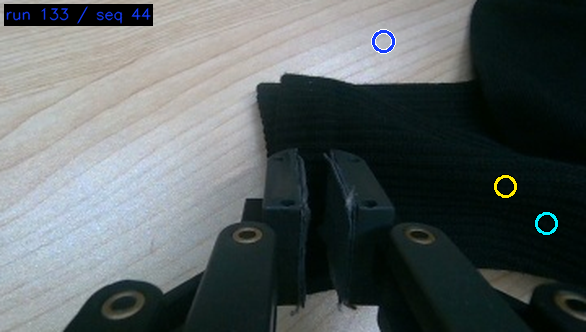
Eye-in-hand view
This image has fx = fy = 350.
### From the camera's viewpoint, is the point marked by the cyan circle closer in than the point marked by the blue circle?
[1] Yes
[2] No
1

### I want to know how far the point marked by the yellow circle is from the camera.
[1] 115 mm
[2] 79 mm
1

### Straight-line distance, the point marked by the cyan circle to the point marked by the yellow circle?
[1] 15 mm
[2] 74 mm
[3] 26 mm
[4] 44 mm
1

